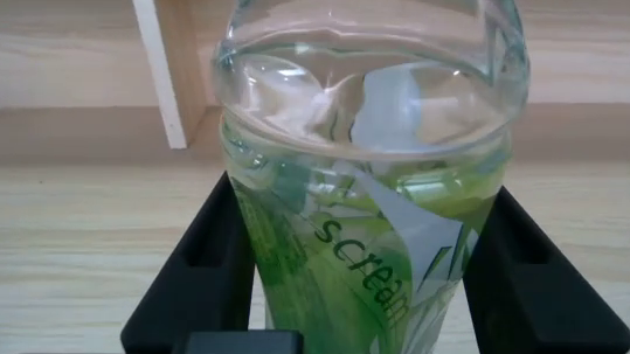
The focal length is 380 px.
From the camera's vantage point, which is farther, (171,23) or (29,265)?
(171,23)

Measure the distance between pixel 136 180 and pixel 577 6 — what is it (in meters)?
0.50

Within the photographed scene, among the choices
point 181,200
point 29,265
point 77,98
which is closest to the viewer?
point 29,265

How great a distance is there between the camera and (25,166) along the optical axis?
0.41 m

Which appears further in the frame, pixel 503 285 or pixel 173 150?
pixel 173 150

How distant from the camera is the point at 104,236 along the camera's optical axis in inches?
12.42

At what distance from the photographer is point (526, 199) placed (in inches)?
13.05

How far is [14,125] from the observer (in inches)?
18.91

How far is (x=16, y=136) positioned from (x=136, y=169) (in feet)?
0.62

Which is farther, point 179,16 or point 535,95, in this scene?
point 535,95

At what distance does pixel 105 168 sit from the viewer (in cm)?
39.5

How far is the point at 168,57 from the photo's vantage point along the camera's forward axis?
375mm

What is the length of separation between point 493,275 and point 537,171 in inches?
12.96

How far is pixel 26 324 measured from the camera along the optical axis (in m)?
0.25

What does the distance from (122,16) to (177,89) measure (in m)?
0.13

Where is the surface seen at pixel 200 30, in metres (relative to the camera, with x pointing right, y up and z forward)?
(-0.130, 0.167, 0.436)

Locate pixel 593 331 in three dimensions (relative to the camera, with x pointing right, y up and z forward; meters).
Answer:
(0.049, -0.027, 0.067)

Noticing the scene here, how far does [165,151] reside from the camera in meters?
0.42

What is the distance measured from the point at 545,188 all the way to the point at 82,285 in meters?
0.38

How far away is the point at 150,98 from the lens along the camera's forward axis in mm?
504

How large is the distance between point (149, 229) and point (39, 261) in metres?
0.08

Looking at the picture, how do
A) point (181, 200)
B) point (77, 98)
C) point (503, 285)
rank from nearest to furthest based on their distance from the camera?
point (503, 285) < point (181, 200) < point (77, 98)

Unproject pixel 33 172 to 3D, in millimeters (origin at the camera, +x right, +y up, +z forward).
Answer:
(-284, 5, 394)
